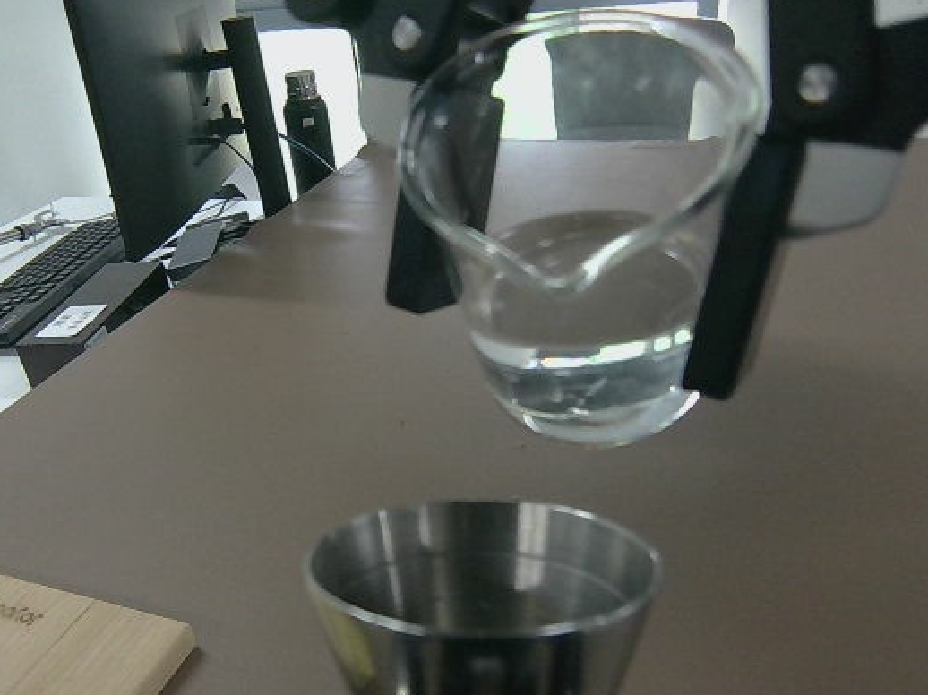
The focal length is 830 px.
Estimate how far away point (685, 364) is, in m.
0.130
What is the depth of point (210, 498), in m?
0.566
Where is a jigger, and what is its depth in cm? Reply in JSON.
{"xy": [497, 599], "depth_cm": 14.1}
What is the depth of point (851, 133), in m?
0.108
